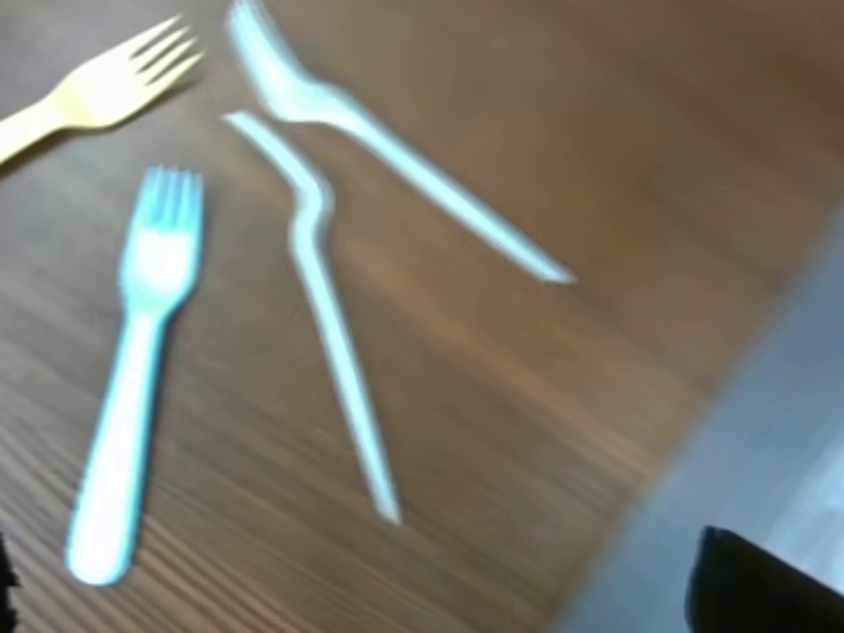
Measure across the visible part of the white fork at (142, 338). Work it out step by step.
Physical size ~ 16.0 cm
Opposite edges: (87, 583), (181, 171)
Size in pixels = sqrt((181 - 87)**2 + (583 - 171)**2) = 423 px
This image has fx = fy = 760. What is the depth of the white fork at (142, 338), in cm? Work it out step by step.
Distance = focal length * physical size / size in pixels = 760 * 16.0 / 423 = 28.7 cm
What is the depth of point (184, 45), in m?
0.30
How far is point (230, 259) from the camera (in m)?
0.30
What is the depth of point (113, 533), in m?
0.28
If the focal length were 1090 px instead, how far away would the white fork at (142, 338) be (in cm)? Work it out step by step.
Distance = focal length * physical size / size in pixels = 1090 * 16.0 / 423 = 41.2 cm
